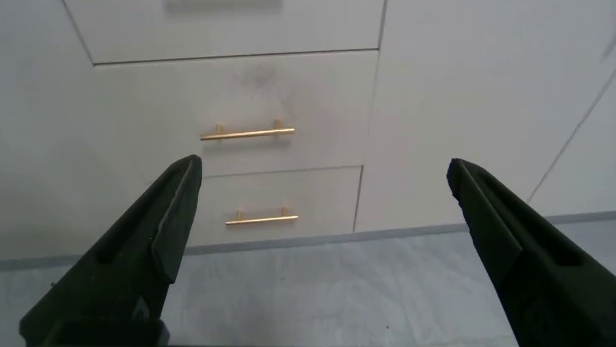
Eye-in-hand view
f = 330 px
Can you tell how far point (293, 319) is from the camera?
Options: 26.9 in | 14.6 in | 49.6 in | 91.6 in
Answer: 26.9 in
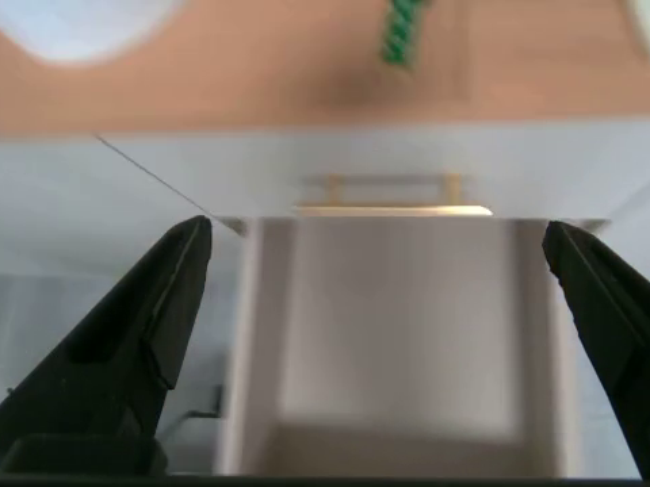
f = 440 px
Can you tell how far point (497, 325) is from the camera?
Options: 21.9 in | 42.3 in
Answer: 21.9 in
